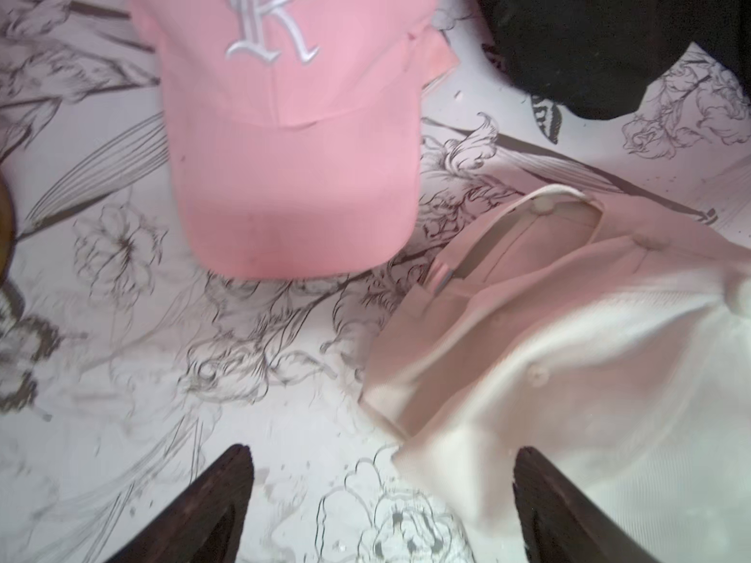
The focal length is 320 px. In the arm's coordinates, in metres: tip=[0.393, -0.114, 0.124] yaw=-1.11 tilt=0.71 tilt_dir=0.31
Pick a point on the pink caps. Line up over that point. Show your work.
Pink caps: at (289, 149)
Where the gripper would land: (362, 409)
Error right in the image ≈ -0.045 m
Error up in the image ≈ 0.132 m
Image right, in the arm's axes = (cos(yaw), sin(yaw)) = (cos(-1.11), sin(-1.11)) = (0.445, -0.896)
Image up, in the arm's axes = (-sin(yaw), cos(yaw)) = (0.896, 0.445)
Move = error right * image right + error up * image up = -0.045 * (0.445, -0.896) + 0.132 * (0.896, 0.445) = (0.098, 0.099) m
Target = tip + move = (0.393, -0.114) + (0.098, 0.099) = (0.491, -0.015) m
Distance to move = sqrt(0.098^2 + 0.099^2) = 0.139 m
Already lined up (within 0.02 m)? 0.139 >= 0.02, so no
